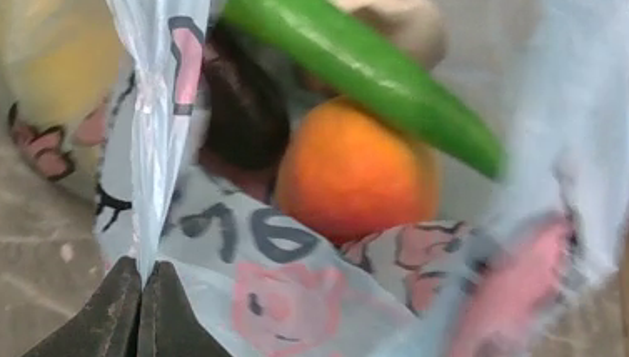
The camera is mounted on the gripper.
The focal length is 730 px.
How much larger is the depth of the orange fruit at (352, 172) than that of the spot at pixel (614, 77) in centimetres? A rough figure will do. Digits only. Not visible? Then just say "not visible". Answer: 14
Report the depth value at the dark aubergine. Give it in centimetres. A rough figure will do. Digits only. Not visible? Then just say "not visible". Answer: 35
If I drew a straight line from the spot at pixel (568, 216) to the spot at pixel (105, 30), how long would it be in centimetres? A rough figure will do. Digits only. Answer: 18
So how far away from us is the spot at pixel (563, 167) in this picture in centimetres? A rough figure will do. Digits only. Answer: 19
